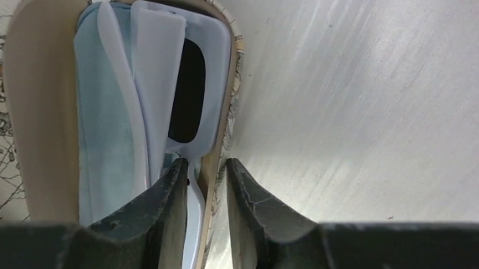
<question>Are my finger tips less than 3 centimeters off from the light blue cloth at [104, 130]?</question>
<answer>No</answer>
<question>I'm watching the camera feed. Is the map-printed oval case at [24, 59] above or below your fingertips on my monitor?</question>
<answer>Above</answer>
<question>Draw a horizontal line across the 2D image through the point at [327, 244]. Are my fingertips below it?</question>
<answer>No</answer>
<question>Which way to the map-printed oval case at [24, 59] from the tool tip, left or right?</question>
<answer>Left</answer>
